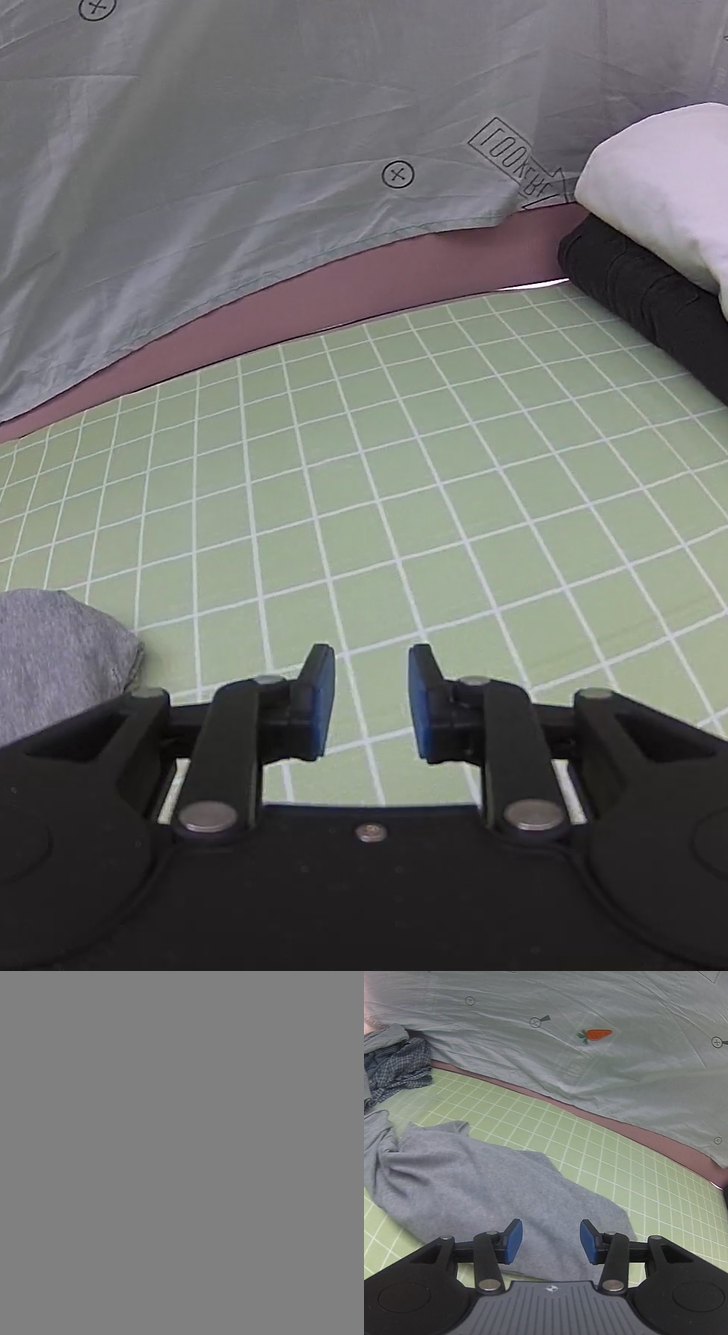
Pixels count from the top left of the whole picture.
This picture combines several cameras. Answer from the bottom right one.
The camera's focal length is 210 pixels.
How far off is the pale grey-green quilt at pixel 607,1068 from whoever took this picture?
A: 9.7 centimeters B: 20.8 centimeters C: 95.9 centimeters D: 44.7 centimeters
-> D
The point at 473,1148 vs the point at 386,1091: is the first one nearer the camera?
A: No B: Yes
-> B
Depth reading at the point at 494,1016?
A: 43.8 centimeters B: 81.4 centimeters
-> A
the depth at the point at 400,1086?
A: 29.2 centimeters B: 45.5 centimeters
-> B
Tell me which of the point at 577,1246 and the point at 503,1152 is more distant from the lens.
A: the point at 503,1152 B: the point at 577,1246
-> A
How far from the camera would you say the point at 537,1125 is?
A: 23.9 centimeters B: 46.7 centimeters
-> B
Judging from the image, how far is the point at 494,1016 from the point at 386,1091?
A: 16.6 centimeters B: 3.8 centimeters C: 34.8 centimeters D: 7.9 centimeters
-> C
